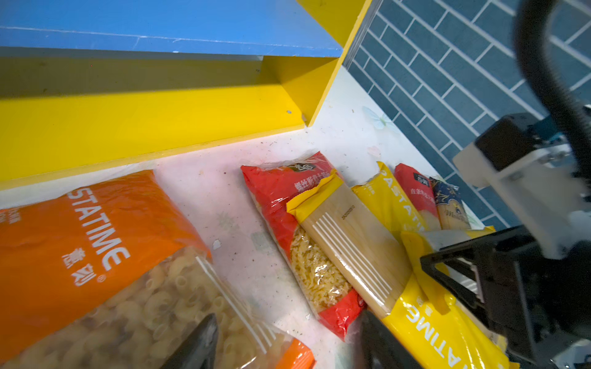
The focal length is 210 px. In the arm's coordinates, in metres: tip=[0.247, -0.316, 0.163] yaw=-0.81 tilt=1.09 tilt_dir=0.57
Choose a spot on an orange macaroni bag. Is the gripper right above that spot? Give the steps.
Orange macaroni bag: at (80, 255)
Going straight down, the gripper lands at: (249, 333)
Offset right in the picture: about -0.127 m
Offset up in the picture: about 0.045 m
Picture right, in the arm's axes = (cos(yaw), sin(yaw)) = (cos(-0.81), sin(-0.81)) = (0.689, -0.724)
Picture up, in the arm's axes = (-sin(yaw), cos(yaw)) = (0.724, 0.689)
Move = offset right * picture right + offset up * picture up = -0.127 * (0.689, -0.724) + 0.045 * (0.724, 0.689) = (-0.055, 0.123) m
Goal = tip + move = (0.247, -0.316) + (-0.055, 0.123) = (0.192, -0.193) m
Distance to move = sqrt((-0.055)^2 + 0.123^2) = 0.135 m
Lined up (within 0.02 m)? 0.135 >= 0.02, so no
